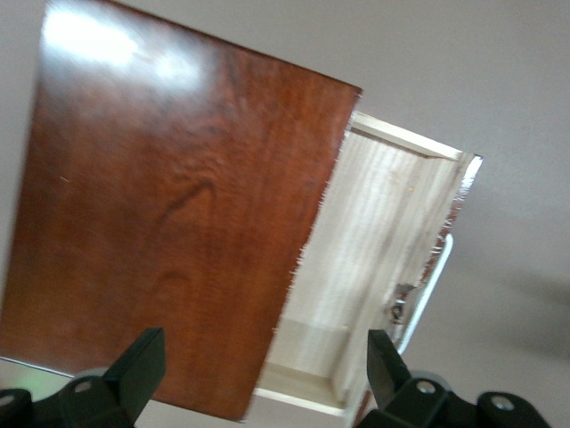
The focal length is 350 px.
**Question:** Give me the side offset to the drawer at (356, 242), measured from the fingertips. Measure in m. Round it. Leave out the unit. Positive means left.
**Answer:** -0.09

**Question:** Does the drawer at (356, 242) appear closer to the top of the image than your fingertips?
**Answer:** yes

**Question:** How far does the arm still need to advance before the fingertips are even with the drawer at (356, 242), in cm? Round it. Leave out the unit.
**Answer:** 24

